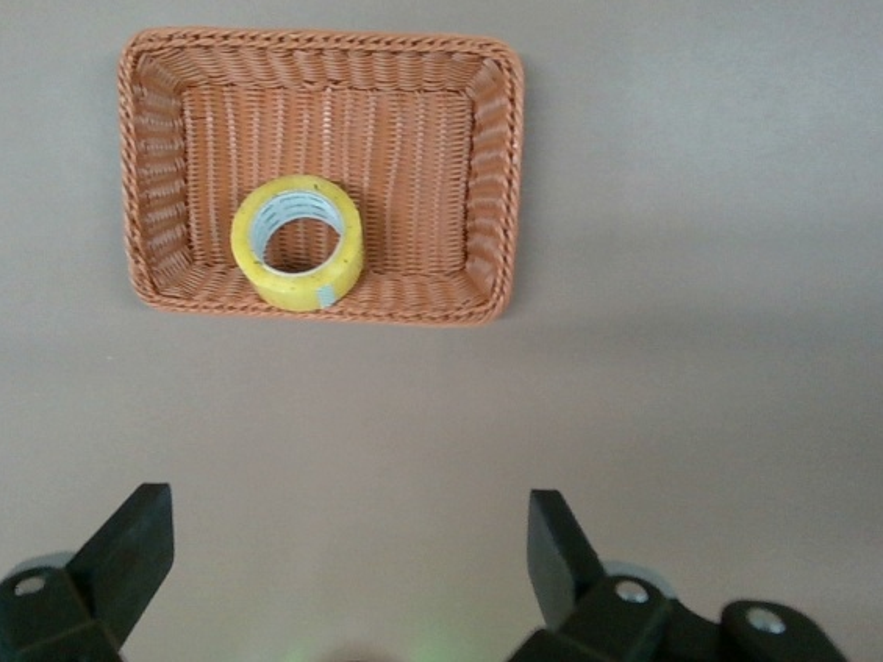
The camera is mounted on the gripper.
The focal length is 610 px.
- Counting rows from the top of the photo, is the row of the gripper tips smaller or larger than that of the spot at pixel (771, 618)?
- Smaller.
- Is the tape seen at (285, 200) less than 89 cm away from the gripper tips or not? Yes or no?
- Yes.
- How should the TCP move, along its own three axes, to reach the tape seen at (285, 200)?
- Left: 8.4 cm, then up: 11.2 cm, then forward: 39.3 cm.
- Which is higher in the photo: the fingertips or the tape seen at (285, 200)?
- The tape seen at (285, 200).
